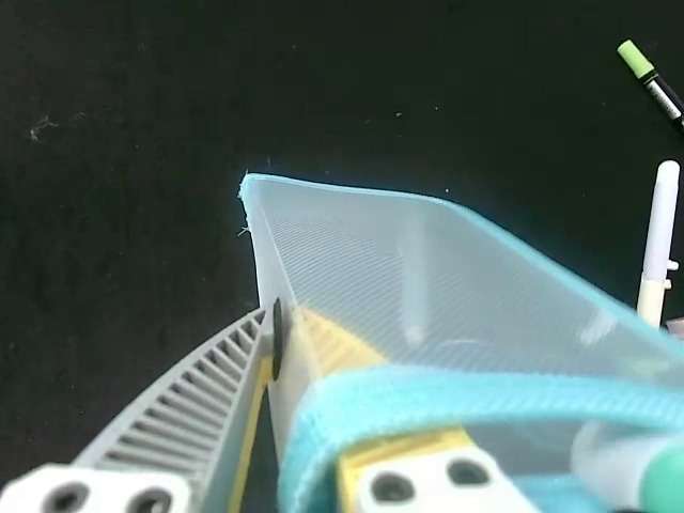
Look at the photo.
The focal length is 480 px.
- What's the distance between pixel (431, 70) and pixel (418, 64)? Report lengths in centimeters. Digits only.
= 1.0
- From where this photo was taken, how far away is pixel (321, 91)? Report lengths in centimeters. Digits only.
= 34.2
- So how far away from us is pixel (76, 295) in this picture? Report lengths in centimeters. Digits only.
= 30.7
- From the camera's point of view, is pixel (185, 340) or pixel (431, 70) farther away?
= pixel (431, 70)
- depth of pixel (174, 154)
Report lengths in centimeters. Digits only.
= 33.1
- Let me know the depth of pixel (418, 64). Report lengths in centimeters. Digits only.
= 34.6
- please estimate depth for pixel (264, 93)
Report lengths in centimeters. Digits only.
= 34.2
